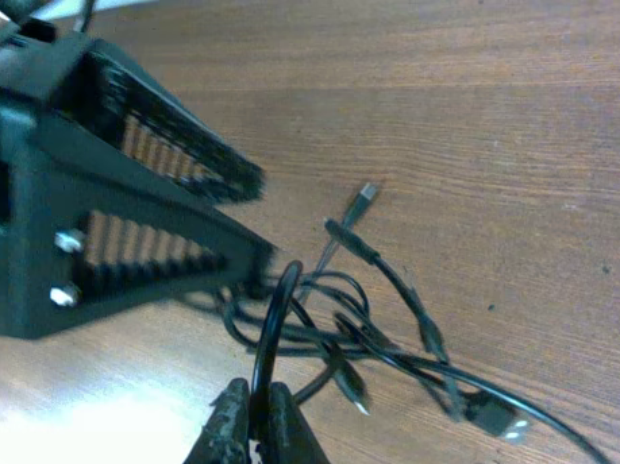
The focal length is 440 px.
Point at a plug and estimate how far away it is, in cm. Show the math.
Location: (493, 416)
Opposite edges: (489, 432), (504, 401)
Size in the image = √((504 − 489)² + (432 − 401)²) = 34 px
Physical size ≈ 2.7 cm
Distance = focal length × physical size / size in the image = 440 × 2.7 / 34 = 34.9 cm
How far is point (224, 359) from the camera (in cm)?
46.5
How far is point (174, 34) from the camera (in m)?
0.620
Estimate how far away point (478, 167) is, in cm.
37.8
